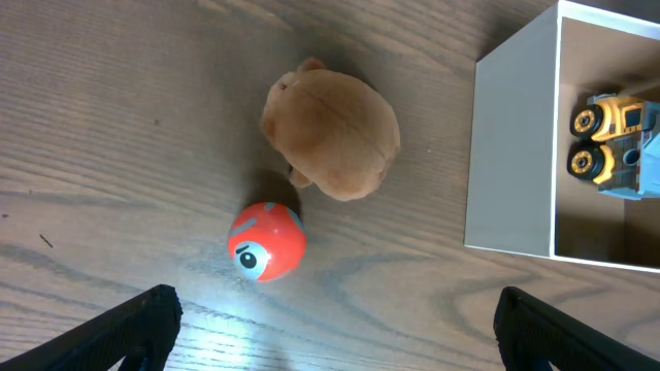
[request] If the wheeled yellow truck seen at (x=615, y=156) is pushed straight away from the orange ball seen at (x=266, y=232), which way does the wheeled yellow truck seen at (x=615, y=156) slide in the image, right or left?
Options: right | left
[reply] right
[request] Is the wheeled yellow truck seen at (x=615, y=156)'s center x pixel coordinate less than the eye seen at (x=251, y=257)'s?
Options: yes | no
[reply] no
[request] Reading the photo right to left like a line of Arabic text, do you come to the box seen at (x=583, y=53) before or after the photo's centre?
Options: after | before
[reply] before
